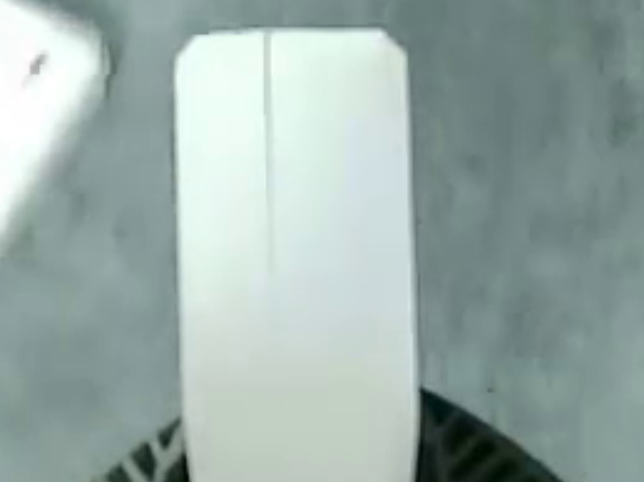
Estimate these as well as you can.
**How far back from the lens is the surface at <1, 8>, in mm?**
172 mm.

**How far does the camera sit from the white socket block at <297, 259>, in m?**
0.099 m.

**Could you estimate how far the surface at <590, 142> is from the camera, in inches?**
7.4 in.

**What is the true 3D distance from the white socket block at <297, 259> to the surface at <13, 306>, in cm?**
10.1 cm.

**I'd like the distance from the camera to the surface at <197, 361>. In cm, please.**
10.0 cm.

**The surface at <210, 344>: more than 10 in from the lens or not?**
No.

